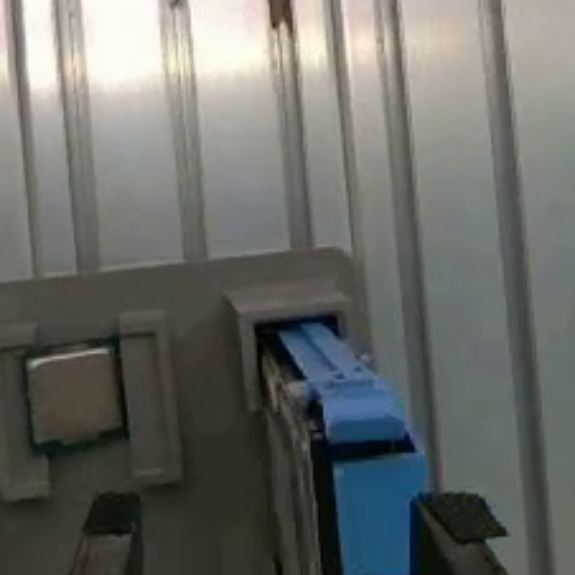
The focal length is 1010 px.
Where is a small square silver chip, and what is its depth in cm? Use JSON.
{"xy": [77, 398], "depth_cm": 35.7}
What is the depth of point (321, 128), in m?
0.381
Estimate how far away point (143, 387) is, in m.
0.361
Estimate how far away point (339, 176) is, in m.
0.381
